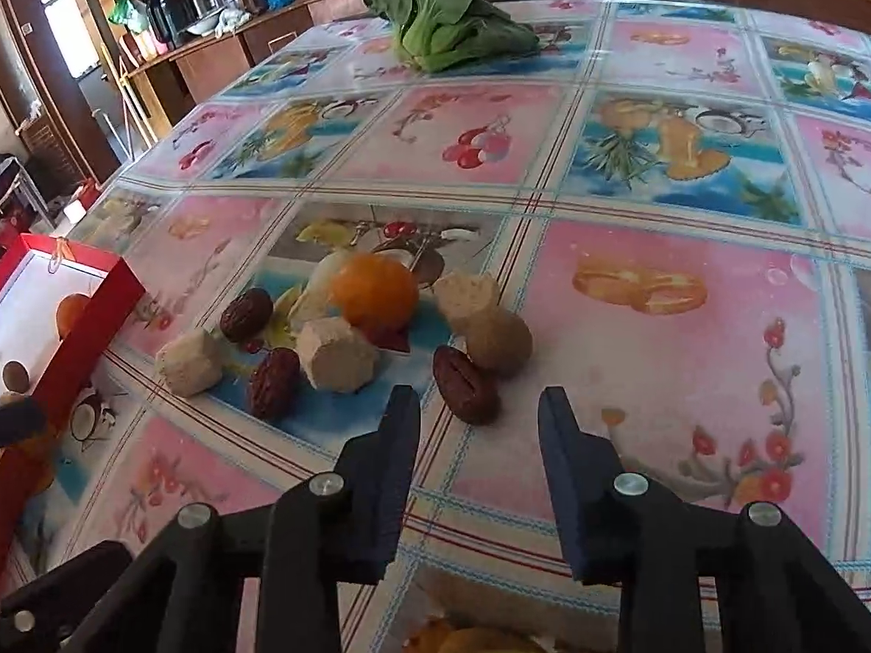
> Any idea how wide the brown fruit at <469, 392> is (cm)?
About 1.6 centimeters across.
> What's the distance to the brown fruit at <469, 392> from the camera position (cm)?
14.0 centimeters or so.
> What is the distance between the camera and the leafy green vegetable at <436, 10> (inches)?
The leafy green vegetable at <436, 10> sits about 12.9 inches away.
